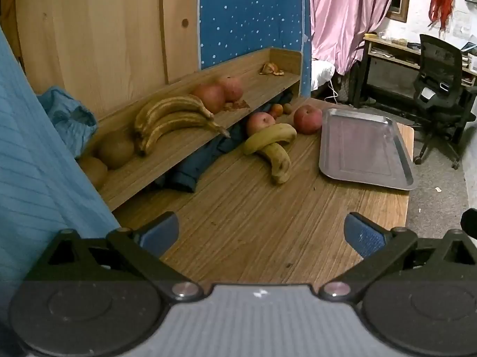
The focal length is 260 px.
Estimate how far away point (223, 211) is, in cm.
40.1
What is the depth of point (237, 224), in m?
0.381
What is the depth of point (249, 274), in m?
0.310
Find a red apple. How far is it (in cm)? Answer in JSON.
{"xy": [307, 115], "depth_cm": 58.5}
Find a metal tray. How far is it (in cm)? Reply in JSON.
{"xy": [363, 147], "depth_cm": 56.8}
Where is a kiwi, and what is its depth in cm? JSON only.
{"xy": [116, 150], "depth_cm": 35.1}
